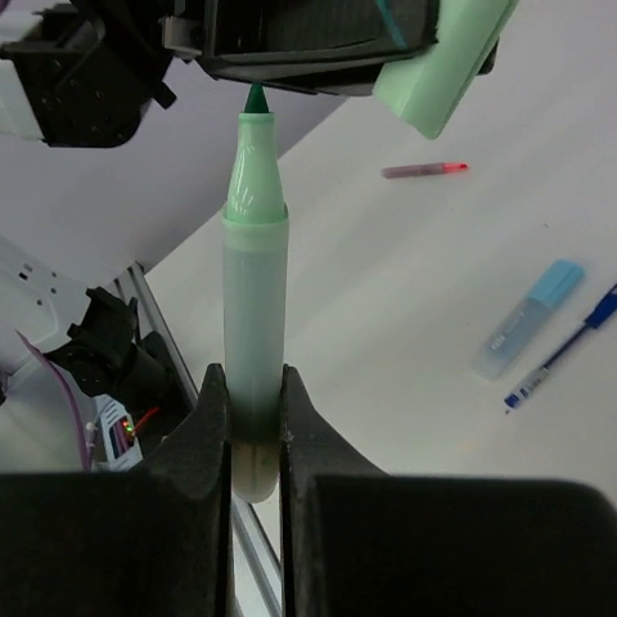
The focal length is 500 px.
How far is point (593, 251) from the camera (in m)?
0.402
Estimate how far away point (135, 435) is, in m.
0.557
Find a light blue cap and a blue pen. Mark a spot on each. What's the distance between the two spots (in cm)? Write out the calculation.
Light blue cap: at (558, 282), depth ≈ 38.9 cm
Blue pen: at (612, 301), depth ≈ 36.4 cm
Gap across the image ≈ 3.0 cm
Depth gap = 38.9 - 36.4 = 2.5 cm
Total distance = √(gap across the image² + depth gap²) = √(3.0² + 2.5²) = 3.9 cm
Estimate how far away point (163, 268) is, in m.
0.769
